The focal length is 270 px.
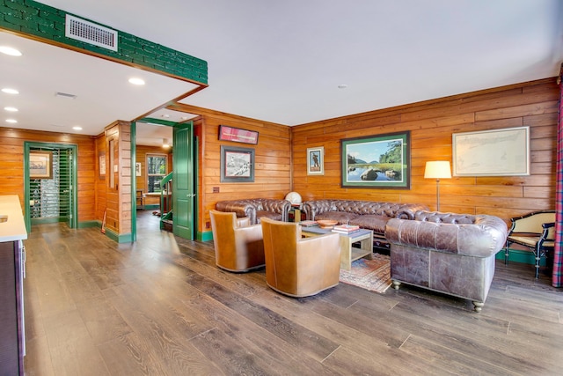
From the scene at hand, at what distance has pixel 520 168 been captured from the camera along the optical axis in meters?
4.09

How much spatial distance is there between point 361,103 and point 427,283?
3455 mm

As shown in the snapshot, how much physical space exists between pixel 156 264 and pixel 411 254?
11.2 ft

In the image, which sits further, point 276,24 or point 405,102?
point 405,102

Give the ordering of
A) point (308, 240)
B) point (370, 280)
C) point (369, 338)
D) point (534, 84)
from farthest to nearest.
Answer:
point (534, 84) → point (370, 280) → point (308, 240) → point (369, 338)

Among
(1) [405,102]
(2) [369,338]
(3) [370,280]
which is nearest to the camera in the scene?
(2) [369,338]

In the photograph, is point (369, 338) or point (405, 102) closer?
point (369, 338)

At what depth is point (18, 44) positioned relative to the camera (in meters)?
2.29

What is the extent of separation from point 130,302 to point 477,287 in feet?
11.1

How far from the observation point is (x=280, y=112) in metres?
5.76

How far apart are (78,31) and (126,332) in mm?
2550

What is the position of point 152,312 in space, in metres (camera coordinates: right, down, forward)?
(-1.23, 1.18, 2.60)

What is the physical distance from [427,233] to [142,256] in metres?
4.11

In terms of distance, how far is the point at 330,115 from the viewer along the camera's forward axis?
6109mm

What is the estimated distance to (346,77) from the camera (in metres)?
3.83

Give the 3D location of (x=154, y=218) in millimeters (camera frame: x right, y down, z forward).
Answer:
(-4044, 980, 8688)

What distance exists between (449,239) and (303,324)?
1.57 meters

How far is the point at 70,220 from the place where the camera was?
7.26 metres

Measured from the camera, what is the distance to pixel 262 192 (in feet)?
21.5

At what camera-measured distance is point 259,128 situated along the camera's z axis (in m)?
6.53

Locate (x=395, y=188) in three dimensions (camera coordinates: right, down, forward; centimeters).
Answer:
(227, 0, 545)

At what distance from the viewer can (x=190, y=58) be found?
10.1 feet

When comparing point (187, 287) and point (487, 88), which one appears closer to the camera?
point (187, 287)
